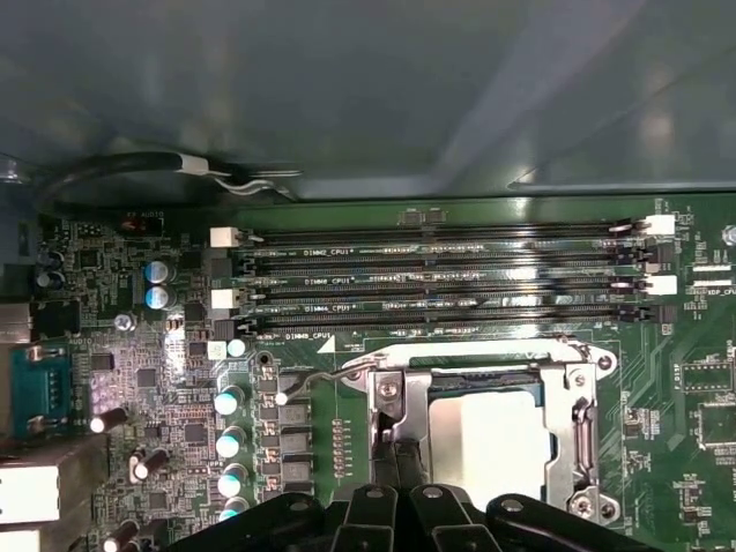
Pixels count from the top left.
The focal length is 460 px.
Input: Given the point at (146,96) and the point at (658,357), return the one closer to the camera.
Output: the point at (146,96)
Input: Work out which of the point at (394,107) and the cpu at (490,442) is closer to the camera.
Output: the point at (394,107)
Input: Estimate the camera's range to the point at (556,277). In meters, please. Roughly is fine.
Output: 0.17 meters
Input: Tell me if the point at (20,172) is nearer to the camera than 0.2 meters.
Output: yes
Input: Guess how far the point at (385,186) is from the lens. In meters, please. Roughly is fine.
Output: 0.16 meters
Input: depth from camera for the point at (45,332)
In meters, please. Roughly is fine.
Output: 0.15 meters
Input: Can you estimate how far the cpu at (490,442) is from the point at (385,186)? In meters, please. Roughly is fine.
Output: 0.10 meters
